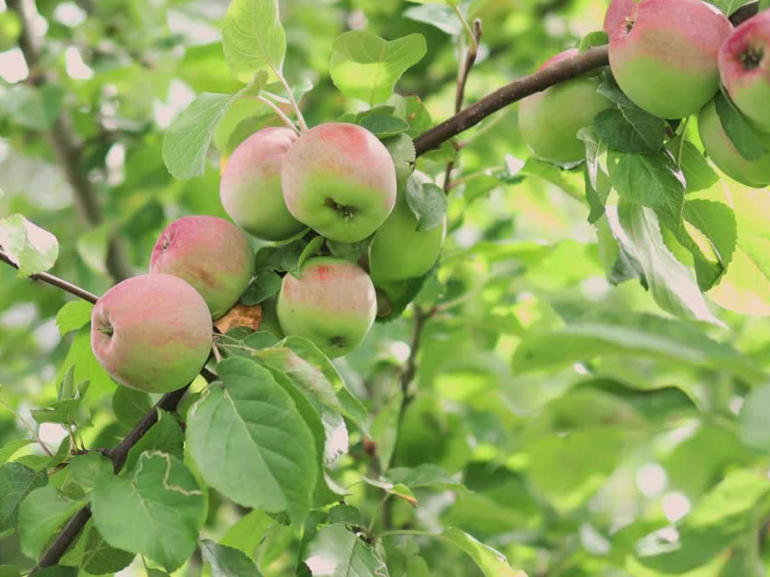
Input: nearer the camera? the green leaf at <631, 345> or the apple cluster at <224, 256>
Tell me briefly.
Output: Pretty sure it's the green leaf.
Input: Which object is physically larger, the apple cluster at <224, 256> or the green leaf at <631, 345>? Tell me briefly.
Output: The apple cluster is the larger one.
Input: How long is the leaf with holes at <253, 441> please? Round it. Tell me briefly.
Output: It's about 8 cm long.
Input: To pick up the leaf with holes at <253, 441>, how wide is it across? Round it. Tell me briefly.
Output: I'd say 6 cm.
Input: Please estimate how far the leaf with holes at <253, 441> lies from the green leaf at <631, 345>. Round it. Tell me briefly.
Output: Straight line: 19 cm.
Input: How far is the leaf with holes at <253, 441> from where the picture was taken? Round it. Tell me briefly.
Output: Looks like 66 cm.
